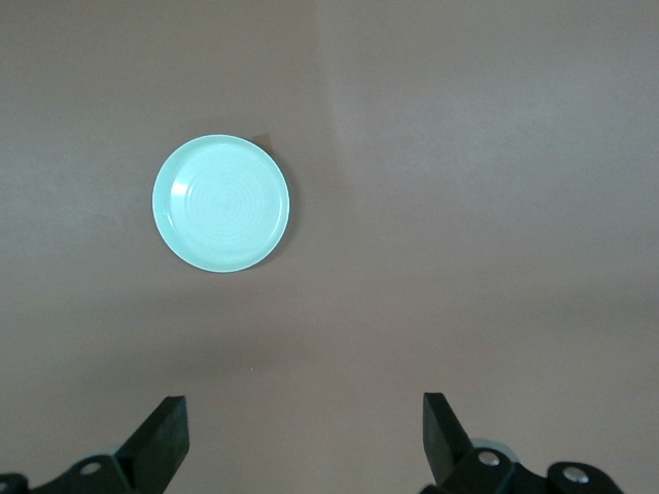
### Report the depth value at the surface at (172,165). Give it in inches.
Roughly 21.3 in from the viewpoint.

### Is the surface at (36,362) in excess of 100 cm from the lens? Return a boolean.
False

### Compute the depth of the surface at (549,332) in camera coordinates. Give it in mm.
Maybe 576 mm.

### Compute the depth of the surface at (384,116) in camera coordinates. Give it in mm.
That's 543 mm.

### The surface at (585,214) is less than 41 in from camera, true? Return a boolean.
True

